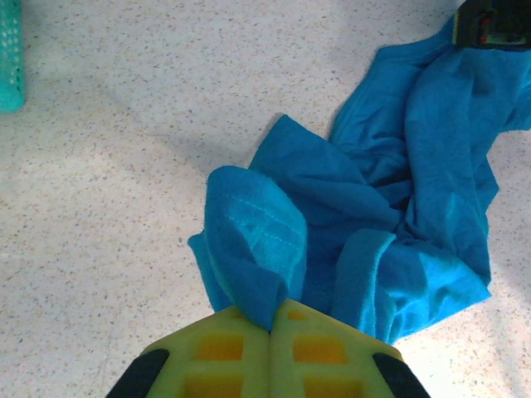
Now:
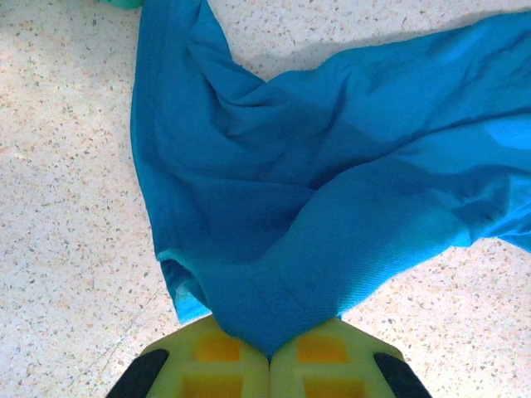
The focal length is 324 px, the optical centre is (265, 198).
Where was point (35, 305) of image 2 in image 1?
[29, 358]
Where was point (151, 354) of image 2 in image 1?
on the gripper
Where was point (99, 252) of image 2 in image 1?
[64, 295]
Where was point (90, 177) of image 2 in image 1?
[35, 242]
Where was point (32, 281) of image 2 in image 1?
[20, 340]
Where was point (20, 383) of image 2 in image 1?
out of view
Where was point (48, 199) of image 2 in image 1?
[9, 273]
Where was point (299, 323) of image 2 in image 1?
on the gripper
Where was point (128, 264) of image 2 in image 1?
[89, 295]
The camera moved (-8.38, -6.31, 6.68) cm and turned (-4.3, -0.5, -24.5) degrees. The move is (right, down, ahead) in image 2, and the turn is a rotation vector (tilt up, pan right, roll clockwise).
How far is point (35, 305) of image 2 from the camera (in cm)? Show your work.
In image 1: (29, 358)
Lens distortion: small
With the camera's turn undone = (29, 358) rotated by (4.3, 0.5, 24.5) degrees = (-1, 222)
Disparity in y = 222 − 305 = -83 px
Pixels from centre = 222 − 198 = 24 px
Depth = (focal length × move down − pixels from centre × move ahead) ÷ disparity = (324 × (-6.31) − 24 × 6.68) ÷ (-83) = (-2044.44 − 160.32) ÷ (-83) = -2204.76 ÷ (-83) = 26.6 cm
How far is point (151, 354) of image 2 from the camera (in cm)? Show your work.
In image 1: it moves with the camera, so can't triangulate
Estimated depth ≈ 6.3 cm
